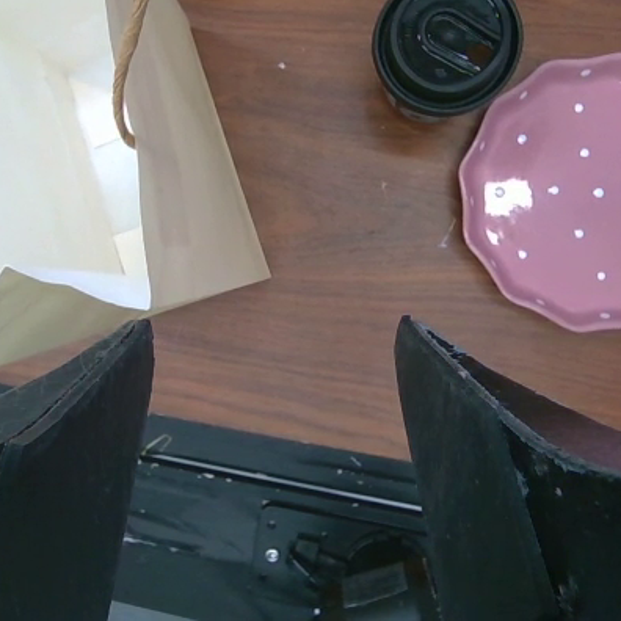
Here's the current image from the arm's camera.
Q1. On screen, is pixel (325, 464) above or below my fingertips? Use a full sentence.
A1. Pixel (325, 464) appears below the fingertips in the image.

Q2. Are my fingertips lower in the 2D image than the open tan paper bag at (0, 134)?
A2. Yes.

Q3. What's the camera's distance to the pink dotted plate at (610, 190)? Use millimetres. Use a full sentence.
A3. The distance from the camera to the pink dotted plate at (610, 190) comes out to 447 mm.

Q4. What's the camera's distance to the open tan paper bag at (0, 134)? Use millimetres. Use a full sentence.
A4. The distance from the camera to the open tan paper bag at (0, 134) comes out to 345 mm.

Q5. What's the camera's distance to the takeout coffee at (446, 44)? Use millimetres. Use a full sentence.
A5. The distance from the camera to the takeout coffee at (446, 44) comes out to 367 mm.

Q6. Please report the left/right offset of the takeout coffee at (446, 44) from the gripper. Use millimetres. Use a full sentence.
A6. The lateral offset of the takeout coffee at (446, 44) from the gripper fingertips is 102 mm right.

